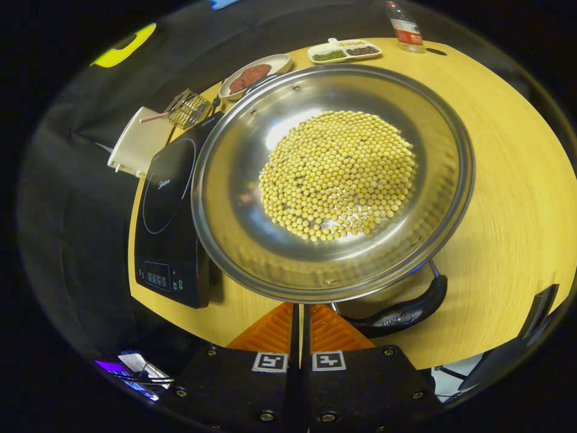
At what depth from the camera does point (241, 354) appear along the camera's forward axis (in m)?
0.06

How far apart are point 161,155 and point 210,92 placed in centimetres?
31.4

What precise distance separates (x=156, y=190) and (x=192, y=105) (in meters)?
0.26

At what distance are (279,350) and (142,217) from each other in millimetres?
380

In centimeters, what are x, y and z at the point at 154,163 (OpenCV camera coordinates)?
(-30.7, -13.8, 34.4)

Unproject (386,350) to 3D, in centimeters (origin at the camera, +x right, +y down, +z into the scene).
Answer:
(4.2, 6.8, 5.7)

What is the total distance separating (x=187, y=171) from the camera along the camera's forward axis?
25.1 centimetres

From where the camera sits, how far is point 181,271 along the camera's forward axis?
213 mm

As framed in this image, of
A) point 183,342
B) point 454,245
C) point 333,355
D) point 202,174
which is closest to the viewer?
point 333,355

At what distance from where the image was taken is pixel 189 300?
0.655ft

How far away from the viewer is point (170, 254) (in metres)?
0.23

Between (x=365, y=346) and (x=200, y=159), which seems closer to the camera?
(x=365, y=346)

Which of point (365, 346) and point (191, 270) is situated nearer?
point (365, 346)

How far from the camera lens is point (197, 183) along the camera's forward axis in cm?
19.1

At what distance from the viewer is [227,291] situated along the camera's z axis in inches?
9.14

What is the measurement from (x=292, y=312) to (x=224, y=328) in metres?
0.18

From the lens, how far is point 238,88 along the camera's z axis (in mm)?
336

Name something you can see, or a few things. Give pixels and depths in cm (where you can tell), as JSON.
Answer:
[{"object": "divided dish", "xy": [344, 50]}, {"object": "black cooktop", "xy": [166, 204], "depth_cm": 26.1}, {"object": "small clear box", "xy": [187, 108]}, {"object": "bottle", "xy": [404, 24]}, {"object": "wooden table", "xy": [515, 180]}, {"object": "pot", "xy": [250, 240]}]
